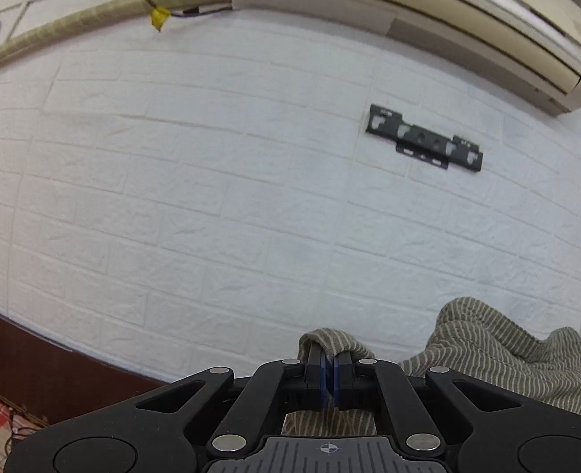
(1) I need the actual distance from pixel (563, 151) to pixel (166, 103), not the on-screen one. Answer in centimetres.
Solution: ~88.8 centimeters
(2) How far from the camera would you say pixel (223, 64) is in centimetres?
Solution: ~57.8 centimeters
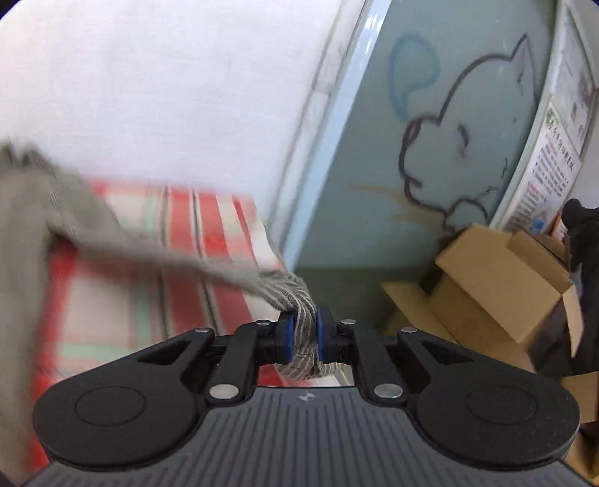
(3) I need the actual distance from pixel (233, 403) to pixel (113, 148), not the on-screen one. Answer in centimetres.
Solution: ~45.0 centimeters
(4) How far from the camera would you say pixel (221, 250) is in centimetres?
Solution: ~34.5 centimeters
